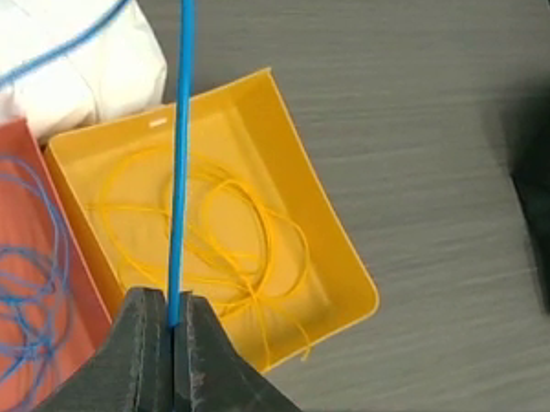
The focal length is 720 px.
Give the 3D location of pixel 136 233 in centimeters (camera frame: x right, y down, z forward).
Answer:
(-10.2, 2.0, 52.3)

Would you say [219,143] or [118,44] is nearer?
[118,44]

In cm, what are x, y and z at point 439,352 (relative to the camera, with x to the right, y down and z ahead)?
(13.6, 12.3, 62.5)

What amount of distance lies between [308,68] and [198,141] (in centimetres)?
13.8

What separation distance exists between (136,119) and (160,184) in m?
0.070

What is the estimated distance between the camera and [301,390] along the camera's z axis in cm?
55.1

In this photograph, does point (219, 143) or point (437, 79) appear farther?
point (437, 79)

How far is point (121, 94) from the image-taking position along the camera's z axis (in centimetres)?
50.5

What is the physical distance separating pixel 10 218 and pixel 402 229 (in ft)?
1.102

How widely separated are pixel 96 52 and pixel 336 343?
0.951ft

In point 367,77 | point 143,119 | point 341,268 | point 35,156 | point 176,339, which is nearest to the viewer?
point 176,339

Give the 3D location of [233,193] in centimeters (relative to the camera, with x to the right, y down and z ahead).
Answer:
(-3.4, -1.0, 57.3)

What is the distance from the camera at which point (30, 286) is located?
1.546 ft

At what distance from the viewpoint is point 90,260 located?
1.502 ft

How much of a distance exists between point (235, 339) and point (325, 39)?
29.3cm

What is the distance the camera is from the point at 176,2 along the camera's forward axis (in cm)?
60.1

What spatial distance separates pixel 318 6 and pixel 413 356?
32.4 cm

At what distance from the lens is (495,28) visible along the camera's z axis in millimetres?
786

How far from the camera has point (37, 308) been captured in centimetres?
47.0

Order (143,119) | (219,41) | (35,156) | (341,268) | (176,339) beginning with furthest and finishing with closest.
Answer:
(219,41) → (341,268) → (143,119) → (35,156) → (176,339)

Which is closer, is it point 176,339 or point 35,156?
point 176,339

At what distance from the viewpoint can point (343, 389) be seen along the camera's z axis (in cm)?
57.0

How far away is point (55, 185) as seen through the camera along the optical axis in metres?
0.460
